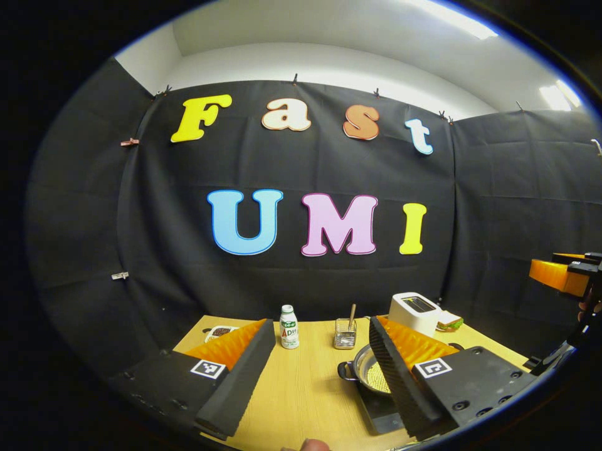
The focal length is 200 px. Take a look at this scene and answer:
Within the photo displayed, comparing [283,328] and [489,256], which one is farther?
[489,256]

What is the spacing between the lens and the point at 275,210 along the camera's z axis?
0.889 m

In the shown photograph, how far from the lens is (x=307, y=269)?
0.905 meters

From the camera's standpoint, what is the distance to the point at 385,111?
92.9 cm

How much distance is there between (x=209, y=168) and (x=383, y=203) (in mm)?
872

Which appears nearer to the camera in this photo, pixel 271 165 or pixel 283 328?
pixel 283 328

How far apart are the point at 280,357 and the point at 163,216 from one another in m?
0.855

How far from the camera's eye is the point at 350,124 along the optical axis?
2.997 feet

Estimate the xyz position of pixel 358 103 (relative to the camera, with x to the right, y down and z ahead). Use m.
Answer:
(0.306, -0.794, 0.916)

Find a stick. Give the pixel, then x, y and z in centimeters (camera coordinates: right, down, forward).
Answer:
[352, 313], at (18.2, 36.8, 65.7)

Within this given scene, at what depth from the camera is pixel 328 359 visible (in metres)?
0.524

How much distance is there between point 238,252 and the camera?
2.870 ft

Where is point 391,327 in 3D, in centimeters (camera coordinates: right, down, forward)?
(6.2, 8.2, 11.3)

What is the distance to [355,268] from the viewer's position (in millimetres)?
924

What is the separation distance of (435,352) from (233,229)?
0.887 meters

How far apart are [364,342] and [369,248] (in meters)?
0.504

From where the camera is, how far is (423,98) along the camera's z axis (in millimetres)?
1034

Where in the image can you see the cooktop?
(378, 406)

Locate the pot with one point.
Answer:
(360, 372)
